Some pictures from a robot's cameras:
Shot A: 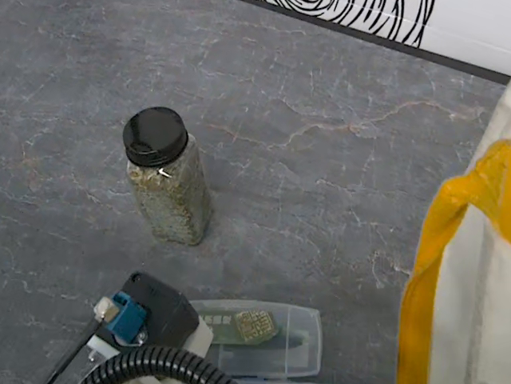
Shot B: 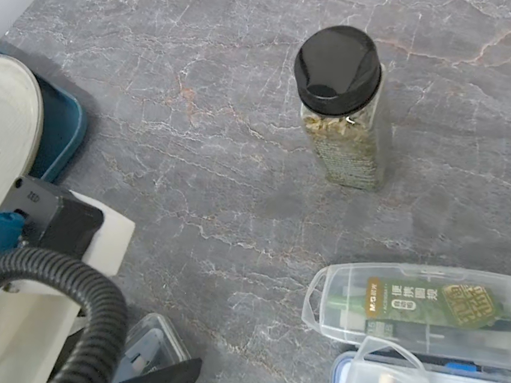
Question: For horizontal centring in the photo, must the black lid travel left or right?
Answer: left

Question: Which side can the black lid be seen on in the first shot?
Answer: left

